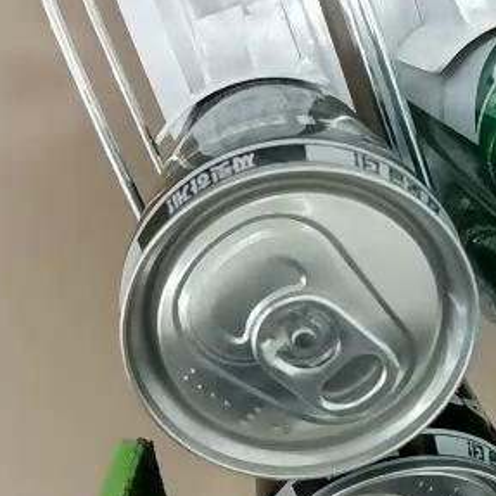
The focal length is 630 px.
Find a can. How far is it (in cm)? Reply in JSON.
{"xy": [299, 294], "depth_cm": 8.8}
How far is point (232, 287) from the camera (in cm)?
8.8
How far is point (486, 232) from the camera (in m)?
0.183
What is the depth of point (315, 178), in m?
0.084
